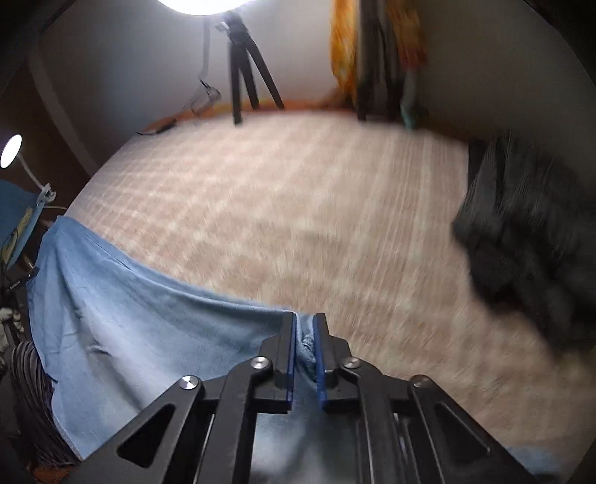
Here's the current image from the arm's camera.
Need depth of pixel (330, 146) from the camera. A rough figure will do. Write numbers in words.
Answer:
two hundred fifty-five millimetres
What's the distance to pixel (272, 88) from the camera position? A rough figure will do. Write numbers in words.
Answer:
three hundred nineteen millimetres
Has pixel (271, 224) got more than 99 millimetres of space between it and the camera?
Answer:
yep
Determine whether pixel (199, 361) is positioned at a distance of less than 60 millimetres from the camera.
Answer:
nope
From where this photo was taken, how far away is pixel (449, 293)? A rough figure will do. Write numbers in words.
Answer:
one hundred forty-six millimetres
